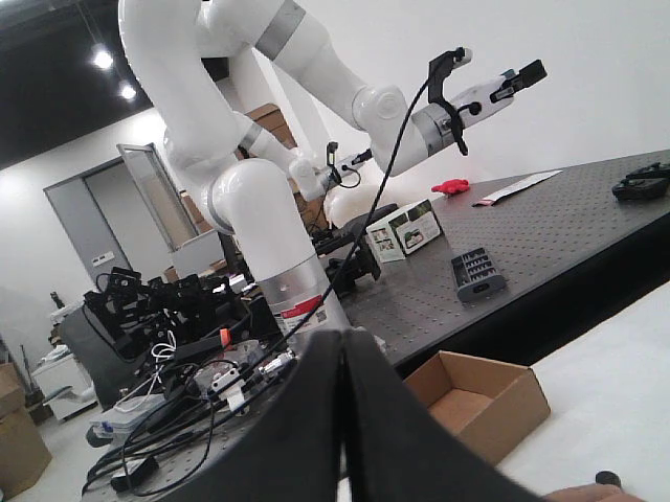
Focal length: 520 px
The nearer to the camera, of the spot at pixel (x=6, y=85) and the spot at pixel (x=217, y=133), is the spot at pixel (x=217, y=133).
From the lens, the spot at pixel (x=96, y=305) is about 997 millimetres away.
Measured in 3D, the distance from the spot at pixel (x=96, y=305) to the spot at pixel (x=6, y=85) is 4280 millimetres.
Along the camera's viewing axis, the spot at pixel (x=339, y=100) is 772 millimetres out.
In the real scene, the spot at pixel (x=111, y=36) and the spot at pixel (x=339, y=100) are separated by 4328 millimetres, point to point.
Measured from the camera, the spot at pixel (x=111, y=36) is 4390 millimetres away.
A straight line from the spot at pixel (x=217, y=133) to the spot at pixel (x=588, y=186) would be 724 millimetres long.
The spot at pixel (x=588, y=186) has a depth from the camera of 1005 millimetres.
